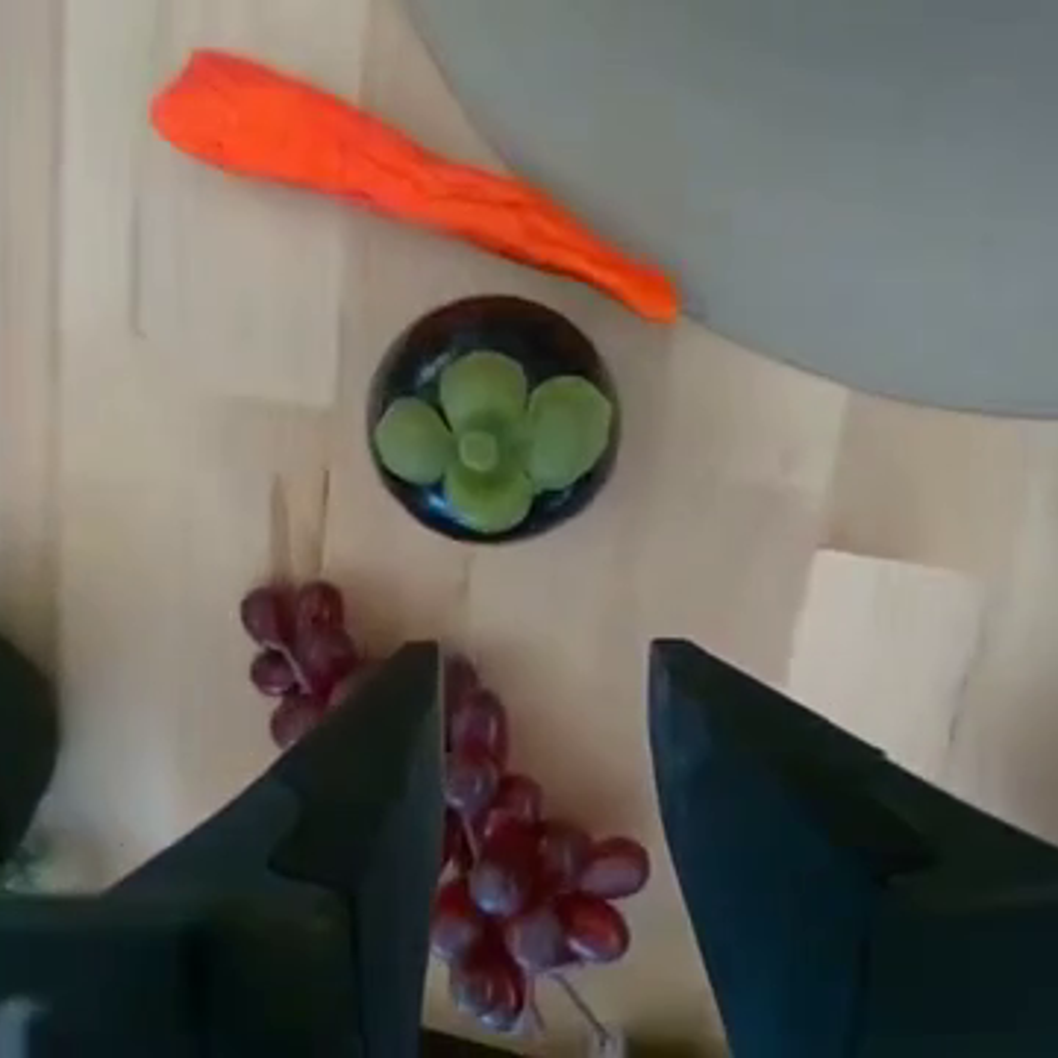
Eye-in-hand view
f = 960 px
How about the green calyx located at column 506, row 442, does it exceed 95 mm across?

Nope.

What depth does the camera see the green calyx located at column 506, row 442 at (millimeters)? Just the number.

216

